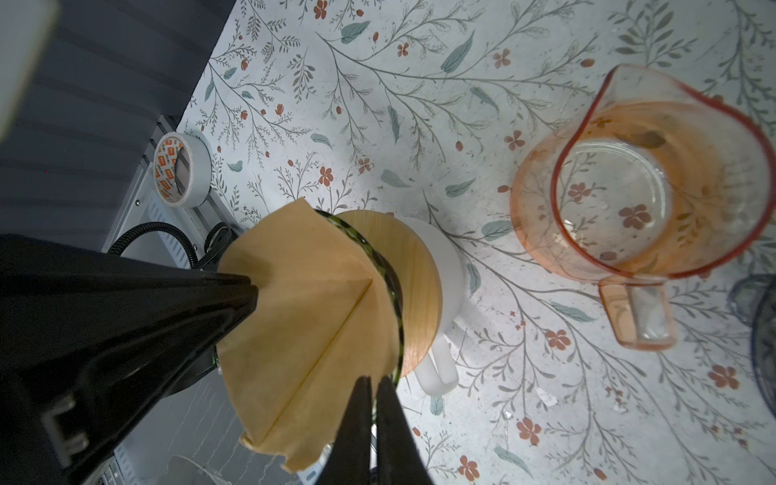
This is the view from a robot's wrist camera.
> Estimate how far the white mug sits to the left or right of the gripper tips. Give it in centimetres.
My estimate is 5.7 centimeters right.
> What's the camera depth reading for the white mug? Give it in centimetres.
It's 23.9 centimeters away.
